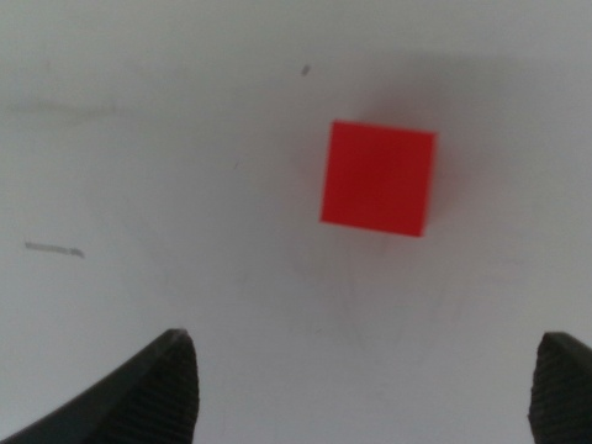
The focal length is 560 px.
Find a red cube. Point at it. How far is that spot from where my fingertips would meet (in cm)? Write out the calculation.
Where the fingertips would meet: pixel (360, 375), depth ≈ 11.9 cm
Red cube: pixel (380, 175), depth ≈ 24.9 cm
Forward = object depth - fingertip depth = 24.9 - 11.9 = 13.0 cm
Right of the fingertips ≈ 1.7 cm
Down from the fingertips ≈ -5.4 cm
Straight-line distance = sqrt(forward^2 + right^2 + down^2) = sqrt(13.0^2 + 1.7^2 + (-5.4)^2) = 14.2 cm
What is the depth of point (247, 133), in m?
0.314
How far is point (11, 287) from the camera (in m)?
0.343
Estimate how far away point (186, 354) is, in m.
0.113
